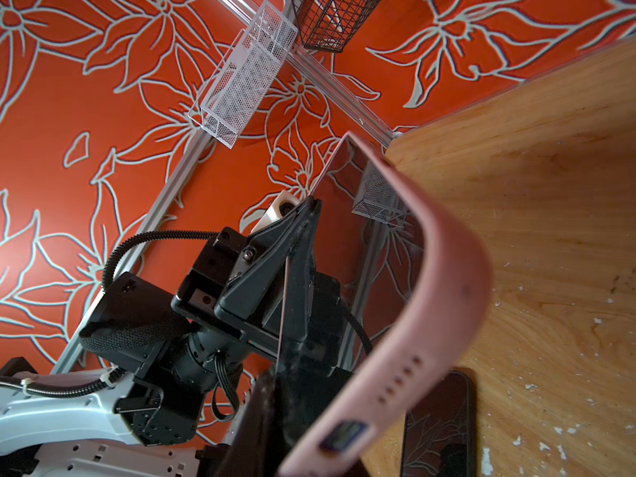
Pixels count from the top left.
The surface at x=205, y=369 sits 21cm from the camera.
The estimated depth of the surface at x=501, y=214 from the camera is 37cm.
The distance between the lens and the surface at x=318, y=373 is 8cm.
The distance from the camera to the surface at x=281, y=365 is 9cm.
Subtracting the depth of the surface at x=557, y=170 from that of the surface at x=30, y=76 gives 15cm.
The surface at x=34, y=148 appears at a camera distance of 50cm.
